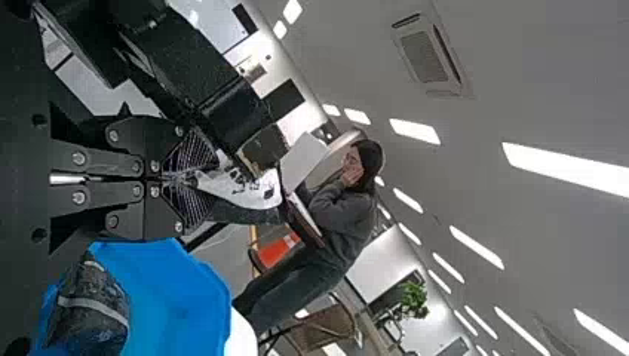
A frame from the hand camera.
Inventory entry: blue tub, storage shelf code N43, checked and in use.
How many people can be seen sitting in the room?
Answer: There is one person sitting in the room.
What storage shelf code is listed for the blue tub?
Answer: The storage shelf code listed for the blue tub is N43.
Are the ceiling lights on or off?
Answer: The ceiling lights are on.
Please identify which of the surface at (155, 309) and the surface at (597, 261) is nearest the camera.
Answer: The surface at (155, 309).
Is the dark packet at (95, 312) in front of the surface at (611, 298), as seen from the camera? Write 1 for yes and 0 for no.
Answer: 1
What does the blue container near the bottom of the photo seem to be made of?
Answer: Plastic
